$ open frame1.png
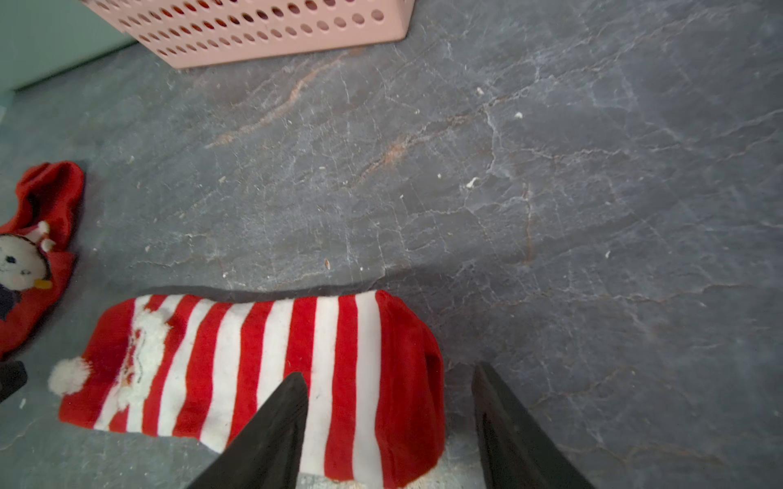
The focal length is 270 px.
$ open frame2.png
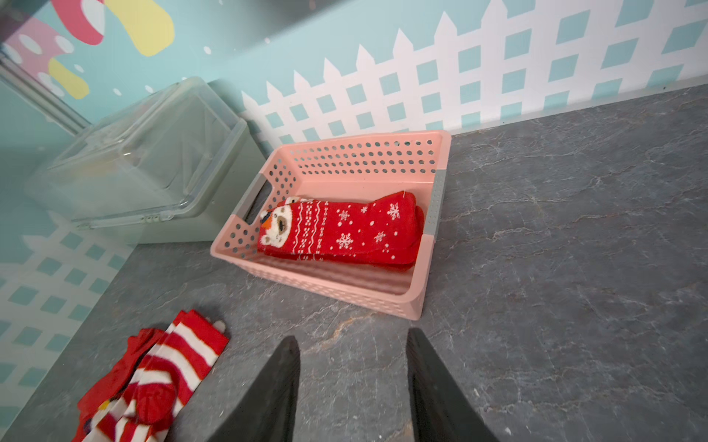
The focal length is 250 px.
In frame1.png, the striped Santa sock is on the left.
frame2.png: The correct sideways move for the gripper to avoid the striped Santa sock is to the right.
